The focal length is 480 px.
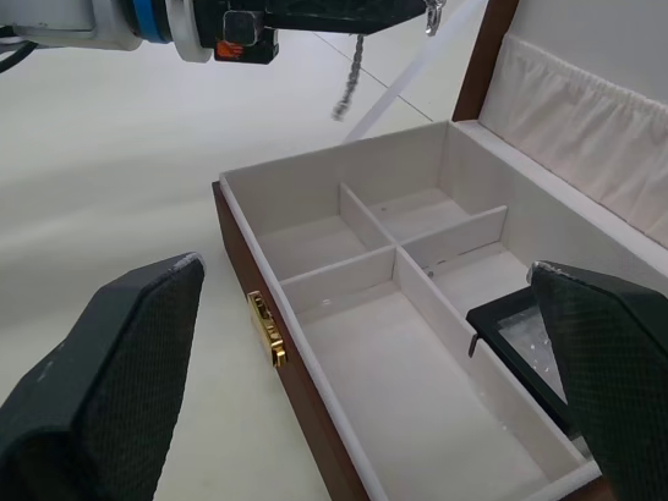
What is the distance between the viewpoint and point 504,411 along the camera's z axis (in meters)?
0.212

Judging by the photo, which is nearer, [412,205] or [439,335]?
[439,335]

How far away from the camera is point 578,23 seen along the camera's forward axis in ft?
0.849

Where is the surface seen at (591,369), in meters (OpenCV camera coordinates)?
(0.044, 0.020, 0.081)

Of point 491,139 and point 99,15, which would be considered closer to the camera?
point 99,15

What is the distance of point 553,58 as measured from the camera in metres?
0.274

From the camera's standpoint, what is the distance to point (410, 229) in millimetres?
317

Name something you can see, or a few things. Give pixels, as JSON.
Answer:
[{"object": "chain", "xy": [354, 72]}]

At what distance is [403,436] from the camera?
0.211 m

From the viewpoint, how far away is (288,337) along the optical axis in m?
0.195

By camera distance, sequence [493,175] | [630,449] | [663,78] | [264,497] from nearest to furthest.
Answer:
[630,449] < [264,497] < [663,78] < [493,175]

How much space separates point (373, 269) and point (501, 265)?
82 millimetres

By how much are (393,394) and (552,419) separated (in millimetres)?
69

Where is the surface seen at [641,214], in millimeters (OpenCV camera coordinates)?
(158, -18, 242)

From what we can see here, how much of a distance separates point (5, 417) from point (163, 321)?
0.085ft

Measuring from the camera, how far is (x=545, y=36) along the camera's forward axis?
278 mm

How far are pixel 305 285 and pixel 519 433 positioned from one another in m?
0.121

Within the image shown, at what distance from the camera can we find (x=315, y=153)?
0.292 meters
